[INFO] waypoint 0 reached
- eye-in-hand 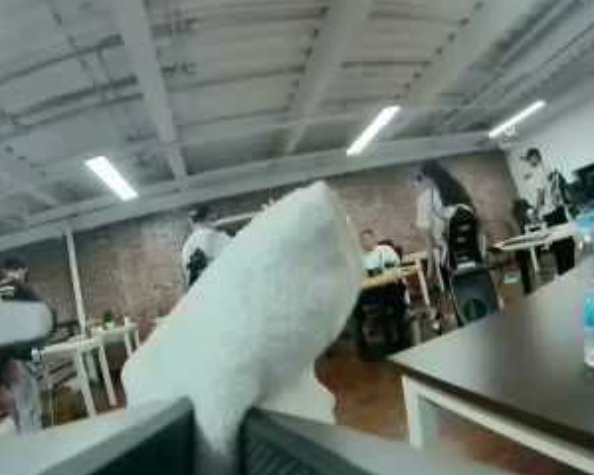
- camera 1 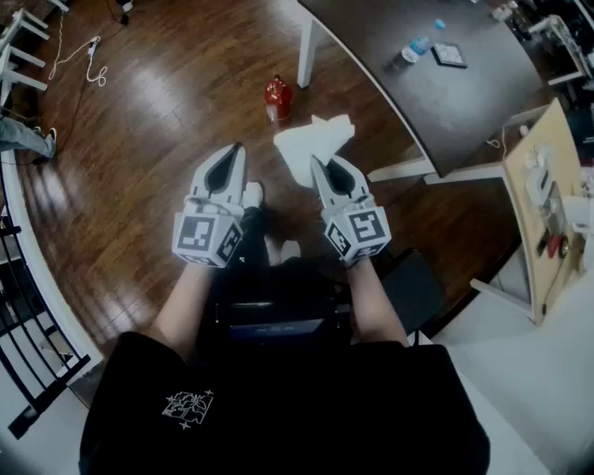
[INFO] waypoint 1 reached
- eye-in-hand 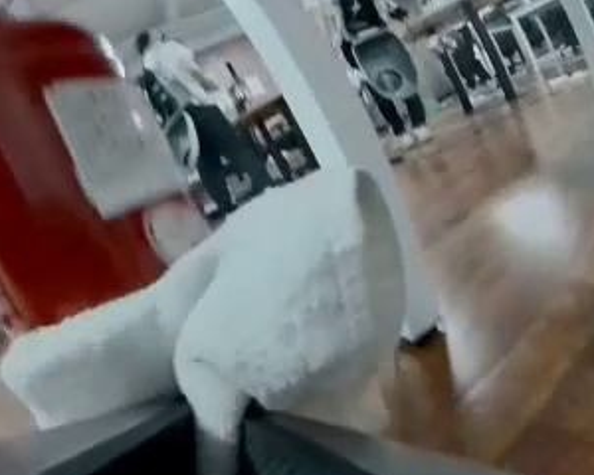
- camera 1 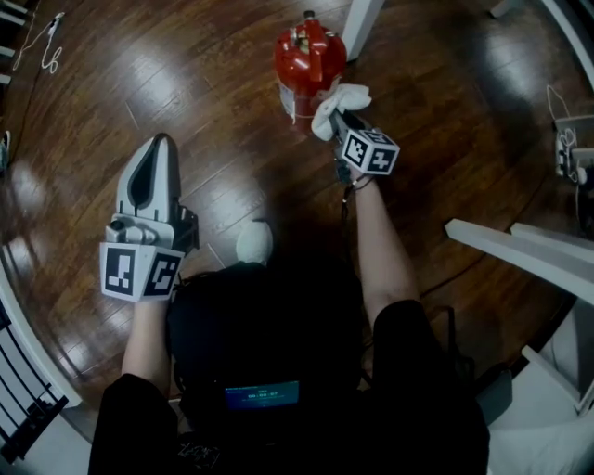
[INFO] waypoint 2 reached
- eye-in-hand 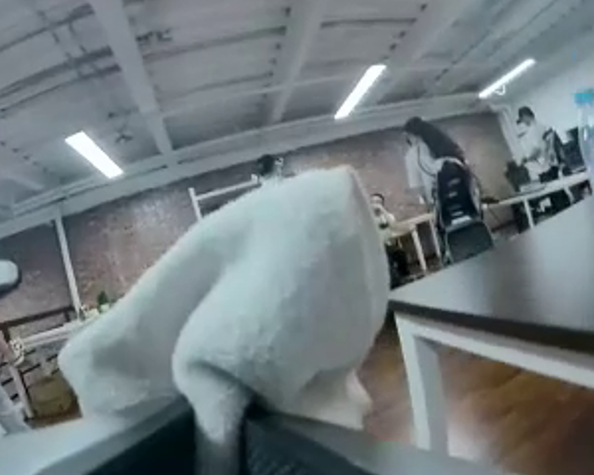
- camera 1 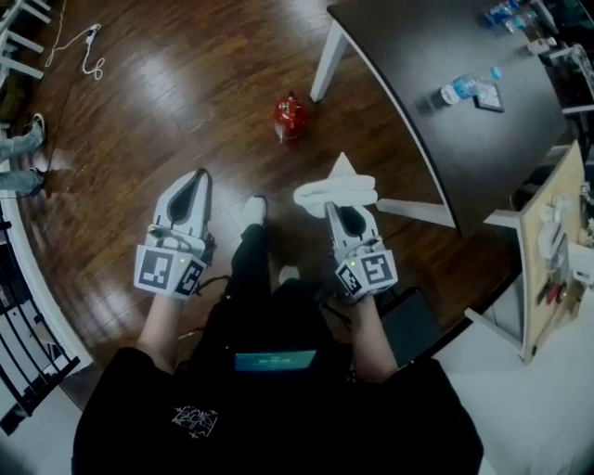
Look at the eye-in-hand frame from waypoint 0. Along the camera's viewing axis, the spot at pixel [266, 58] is 263 cm out.
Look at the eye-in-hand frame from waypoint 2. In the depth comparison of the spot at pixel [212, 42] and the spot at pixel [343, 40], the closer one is the spot at pixel [212, 42].
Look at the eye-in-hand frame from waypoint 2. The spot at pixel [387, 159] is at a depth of 511 cm.
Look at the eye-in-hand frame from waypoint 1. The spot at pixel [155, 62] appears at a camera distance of 175 cm.
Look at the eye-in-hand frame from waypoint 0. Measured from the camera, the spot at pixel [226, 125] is 361 cm away.
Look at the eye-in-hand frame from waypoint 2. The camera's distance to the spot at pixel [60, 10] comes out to 140 cm.
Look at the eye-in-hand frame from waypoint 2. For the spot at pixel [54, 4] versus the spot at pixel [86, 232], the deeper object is the spot at pixel [86, 232].
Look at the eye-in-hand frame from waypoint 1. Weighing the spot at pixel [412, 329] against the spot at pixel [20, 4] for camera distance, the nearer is the spot at pixel [412, 329].
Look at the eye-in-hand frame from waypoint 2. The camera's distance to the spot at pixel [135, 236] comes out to 389 cm.
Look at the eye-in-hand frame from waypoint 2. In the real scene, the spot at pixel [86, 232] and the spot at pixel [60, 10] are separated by 315 cm, point to point.
